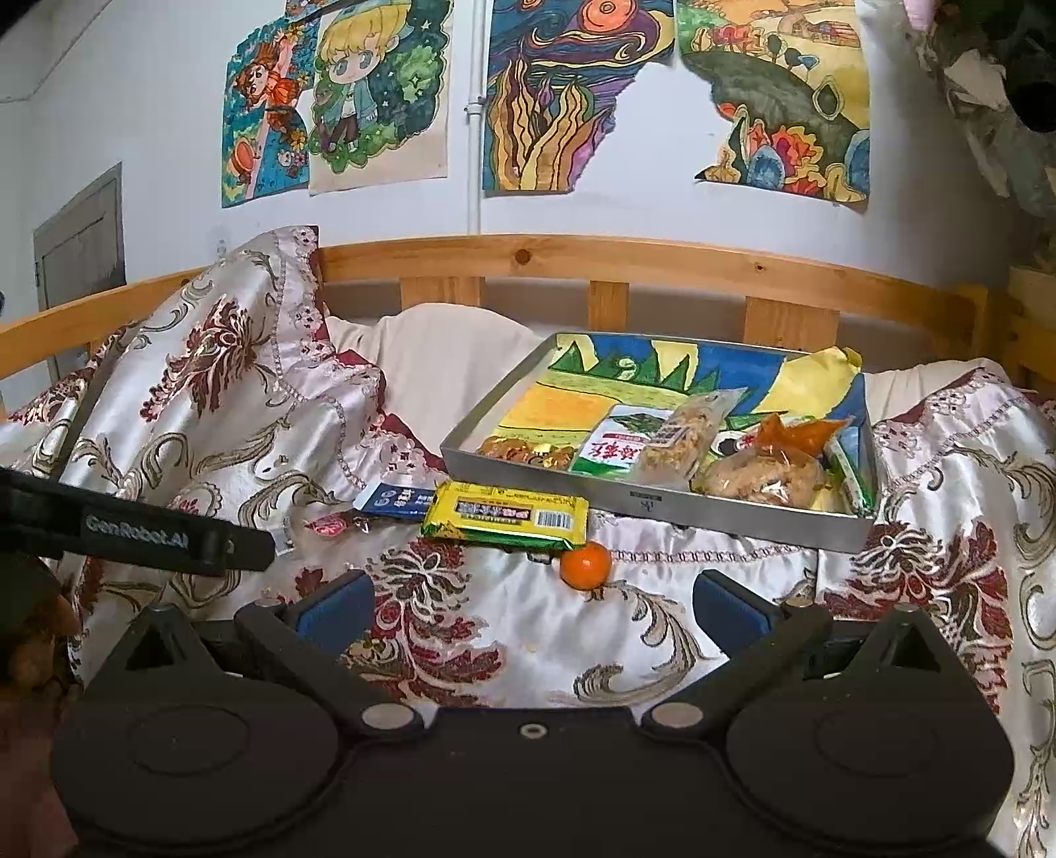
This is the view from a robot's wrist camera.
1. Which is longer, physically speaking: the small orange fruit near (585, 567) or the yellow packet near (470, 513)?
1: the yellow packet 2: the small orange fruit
1
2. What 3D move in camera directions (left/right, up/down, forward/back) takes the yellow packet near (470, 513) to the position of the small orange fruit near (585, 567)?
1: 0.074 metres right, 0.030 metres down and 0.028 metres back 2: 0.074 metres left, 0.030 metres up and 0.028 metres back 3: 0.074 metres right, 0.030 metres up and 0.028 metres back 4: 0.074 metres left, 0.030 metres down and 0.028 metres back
1
